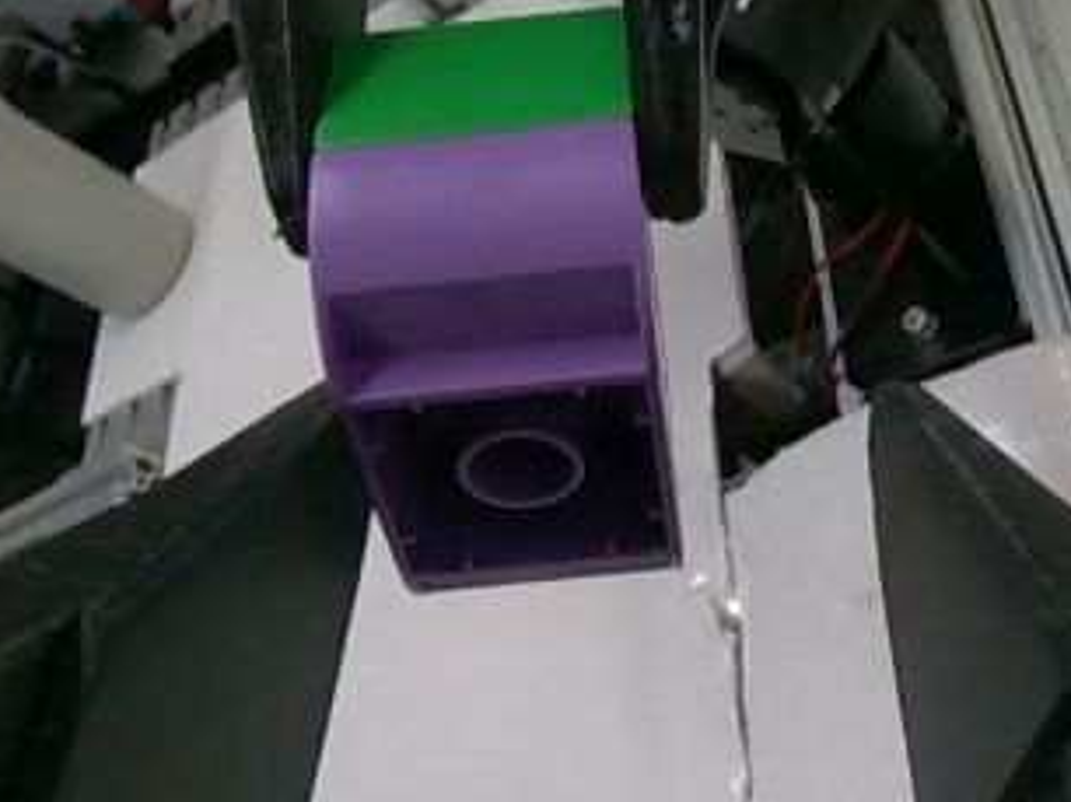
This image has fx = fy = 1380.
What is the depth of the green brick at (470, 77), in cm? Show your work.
Physical size ≈ 3.0 cm
Edge pixels: (329, 93), (624, 61)
Size in the image = √((624 − 329)² + (93 − 61)²) = 297 px
Distance from the camera = focal length × physical size ÷ size in the image = 1380 × 3.0 ÷ 297 = 13.9 cm
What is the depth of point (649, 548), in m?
0.147
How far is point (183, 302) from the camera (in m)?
0.838
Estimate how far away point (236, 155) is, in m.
0.889
